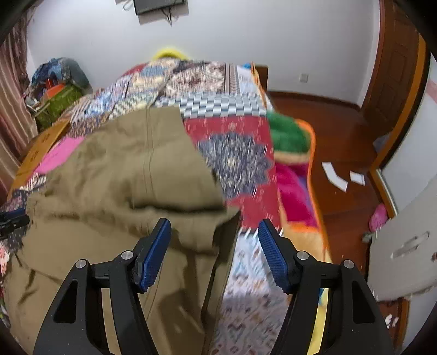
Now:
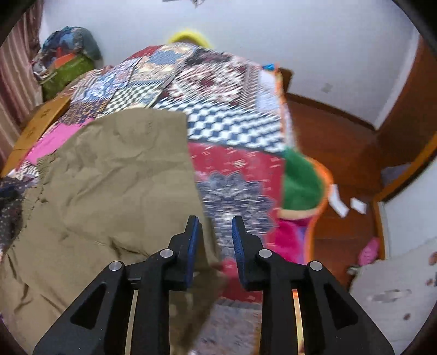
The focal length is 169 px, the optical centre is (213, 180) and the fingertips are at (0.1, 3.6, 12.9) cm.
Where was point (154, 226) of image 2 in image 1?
[163, 186]
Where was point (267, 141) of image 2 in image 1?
[252, 109]
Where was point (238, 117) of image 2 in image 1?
[225, 98]
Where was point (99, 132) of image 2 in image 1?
[105, 134]
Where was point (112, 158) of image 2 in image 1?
[119, 147]
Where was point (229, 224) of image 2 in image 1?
[232, 169]
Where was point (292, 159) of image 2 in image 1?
[275, 118]
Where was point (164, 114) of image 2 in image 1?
[162, 108]
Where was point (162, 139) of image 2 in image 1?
[161, 124]
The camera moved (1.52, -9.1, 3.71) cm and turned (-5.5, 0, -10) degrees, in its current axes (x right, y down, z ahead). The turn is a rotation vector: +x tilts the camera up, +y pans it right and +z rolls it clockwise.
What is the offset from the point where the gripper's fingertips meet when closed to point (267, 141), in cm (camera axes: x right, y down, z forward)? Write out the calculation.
Same point in image 1: (252, 109)
Lens distortion: too large to triangulate
Estimated depth ~ 25.5 cm
Right of the camera ~ 8.6 cm
Down from the camera ~ -6.3 cm
From the fingertips = (right, down, depth) - fingertips = (8.6, -6.3, 25.5) - (0.1, 3.6, 12.9) = (8.5, -9.9, 12.6) cm
Between the fingers? no
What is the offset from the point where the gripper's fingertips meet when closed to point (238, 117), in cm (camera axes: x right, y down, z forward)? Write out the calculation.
Same point in image 1: (225, 98)
Lens distortion: too large to triangulate
Estimated depth ~ 28.3 cm
Right of the camera ~ 4.4 cm
Down from the camera ~ -11.4 cm
From the fingertips = (right, down, depth) - fingertips = (4.4, -11.4, 28.3) - (0.1, 3.6, 12.9) = (4.3, -15.0, 15.4) cm
Between the fingers? no
